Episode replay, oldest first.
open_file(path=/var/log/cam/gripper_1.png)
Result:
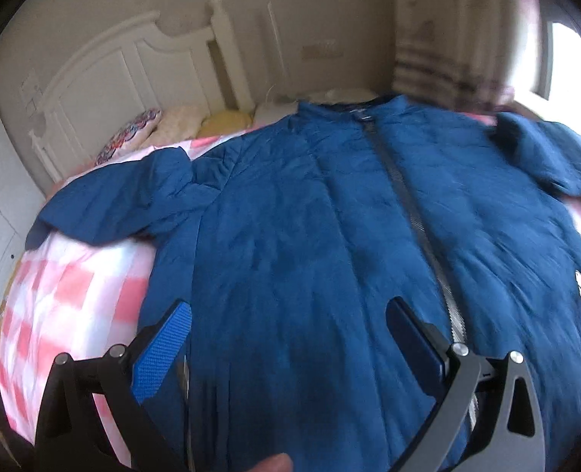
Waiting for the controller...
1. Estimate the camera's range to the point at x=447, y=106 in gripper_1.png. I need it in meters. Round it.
0.57 m
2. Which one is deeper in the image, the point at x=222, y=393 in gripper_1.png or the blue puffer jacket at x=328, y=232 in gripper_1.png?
The blue puffer jacket at x=328, y=232 in gripper_1.png
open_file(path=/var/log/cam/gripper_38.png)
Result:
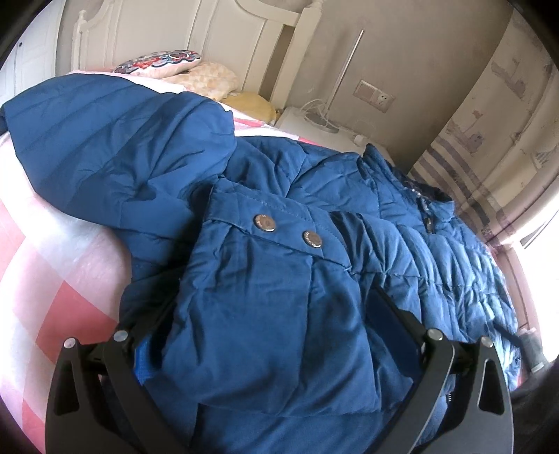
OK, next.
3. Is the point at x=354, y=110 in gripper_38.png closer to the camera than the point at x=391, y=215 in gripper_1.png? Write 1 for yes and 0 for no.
0
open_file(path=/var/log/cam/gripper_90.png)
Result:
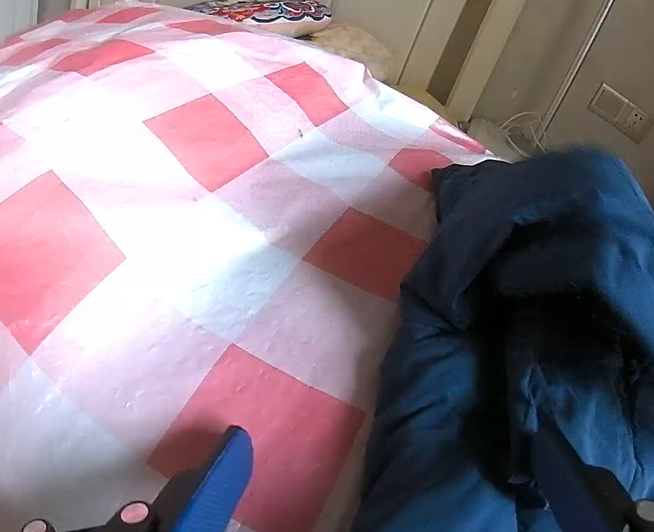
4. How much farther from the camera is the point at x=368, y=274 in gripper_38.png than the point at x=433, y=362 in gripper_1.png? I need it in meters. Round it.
0.05 m
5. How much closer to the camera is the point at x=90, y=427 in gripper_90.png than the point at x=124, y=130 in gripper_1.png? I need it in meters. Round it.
0.59 m
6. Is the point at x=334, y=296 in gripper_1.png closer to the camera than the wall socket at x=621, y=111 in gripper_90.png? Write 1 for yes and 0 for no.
1
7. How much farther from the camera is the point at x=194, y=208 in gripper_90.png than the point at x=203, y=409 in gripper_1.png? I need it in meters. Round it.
0.06 m
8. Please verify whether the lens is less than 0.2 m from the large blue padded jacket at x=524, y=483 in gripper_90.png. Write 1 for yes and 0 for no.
1
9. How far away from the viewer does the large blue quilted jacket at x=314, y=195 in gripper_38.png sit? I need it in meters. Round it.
0.18 m
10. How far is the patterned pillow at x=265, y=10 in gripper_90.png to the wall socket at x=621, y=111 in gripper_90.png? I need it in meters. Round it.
0.86 m
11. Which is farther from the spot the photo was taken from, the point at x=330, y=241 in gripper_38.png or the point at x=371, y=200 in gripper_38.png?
The point at x=371, y=200 in gripper_38.png
